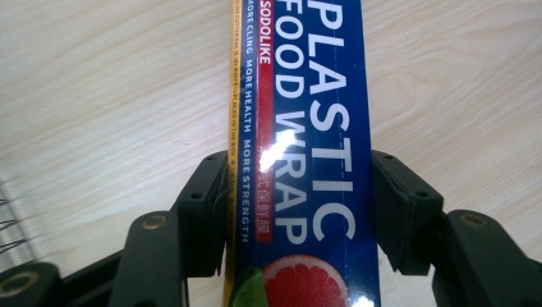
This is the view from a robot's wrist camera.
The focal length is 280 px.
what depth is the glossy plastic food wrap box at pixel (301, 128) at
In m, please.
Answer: 0.088 m
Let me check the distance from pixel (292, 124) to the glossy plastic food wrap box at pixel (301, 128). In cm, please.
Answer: 0.3 cm
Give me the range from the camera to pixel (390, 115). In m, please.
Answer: 0.193 m
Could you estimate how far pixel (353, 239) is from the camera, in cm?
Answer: 8.3 cm
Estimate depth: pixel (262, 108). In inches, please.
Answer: 3.5 in
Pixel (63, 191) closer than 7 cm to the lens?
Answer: no
